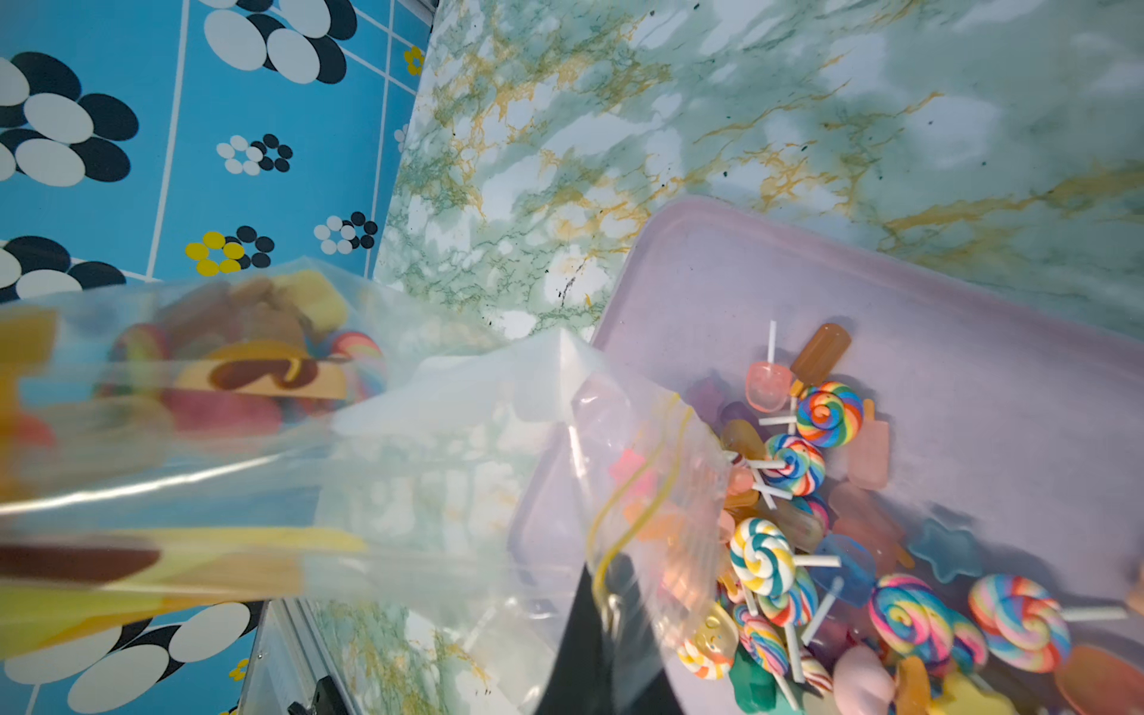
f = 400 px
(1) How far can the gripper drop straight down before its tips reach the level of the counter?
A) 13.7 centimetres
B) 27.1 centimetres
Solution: A
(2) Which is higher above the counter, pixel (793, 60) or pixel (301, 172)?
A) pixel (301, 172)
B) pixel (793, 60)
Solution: A
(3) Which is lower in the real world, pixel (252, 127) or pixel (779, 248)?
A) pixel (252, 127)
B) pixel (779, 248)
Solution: B
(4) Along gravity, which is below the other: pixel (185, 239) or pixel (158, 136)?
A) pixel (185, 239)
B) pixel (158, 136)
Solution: A
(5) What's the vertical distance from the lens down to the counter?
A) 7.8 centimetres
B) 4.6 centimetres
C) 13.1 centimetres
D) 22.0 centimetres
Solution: D
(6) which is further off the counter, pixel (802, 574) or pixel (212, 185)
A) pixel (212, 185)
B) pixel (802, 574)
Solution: A
